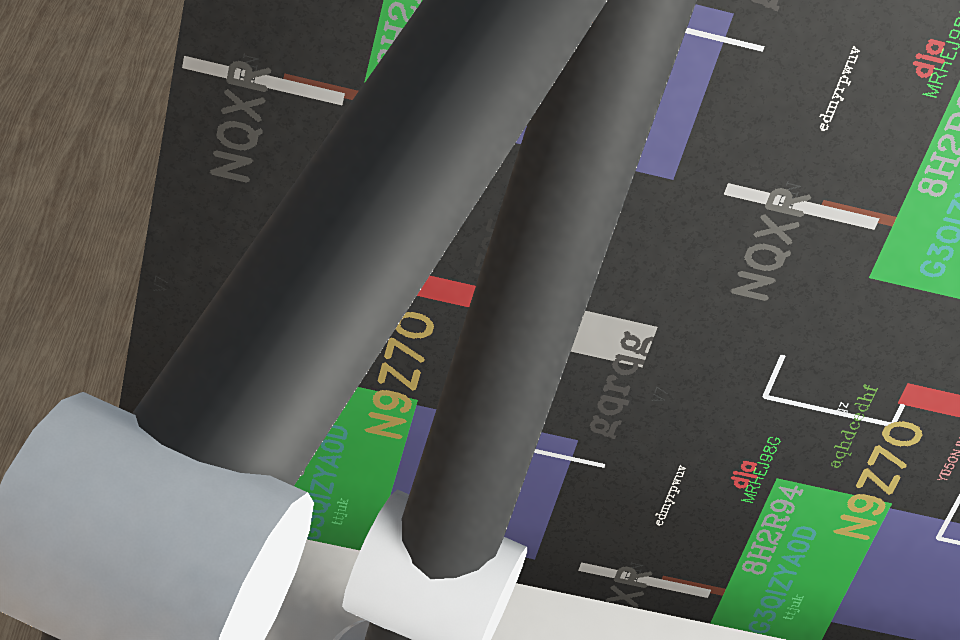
1. Please report the distance between the lens and the surface at (412, 609). In cm, please.
98.7 cm
2. Of the two, the surface at (477, 244) and the surface at (913, 639), which is closest to the camera?
The surface at (477, 244)
3. What's the depth to the surface at (457, 579)? In cm, please.
98.1 cm
4. Kindly provide the distance between the surface at (477, 244) and the surface at (110, 324). In cm, please.
156.3 cm
5. Is it the surface at (110, 324) or the surface at (406, 578) that's farther from the camera?
The surface at (110, 324)
6. Camera distance of the surface at (109, 106)? In cm, please.
305.2 cm
